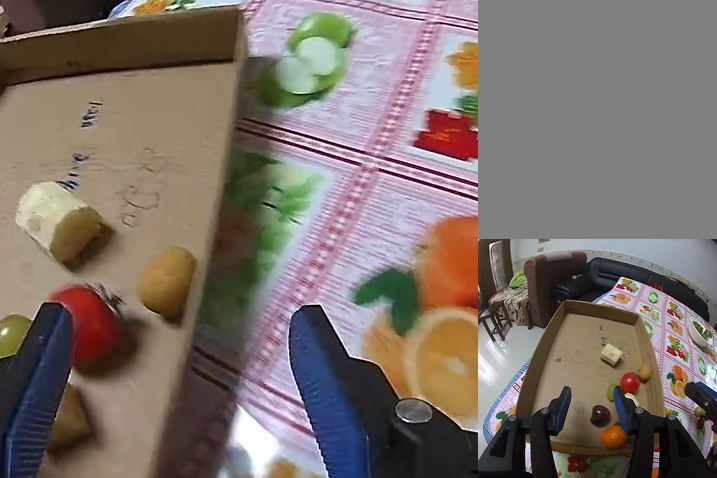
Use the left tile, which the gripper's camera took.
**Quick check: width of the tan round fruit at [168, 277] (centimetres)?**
2.2

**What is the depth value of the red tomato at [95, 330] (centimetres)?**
18.9

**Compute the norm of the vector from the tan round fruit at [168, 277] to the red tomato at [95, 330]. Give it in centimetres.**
3.6

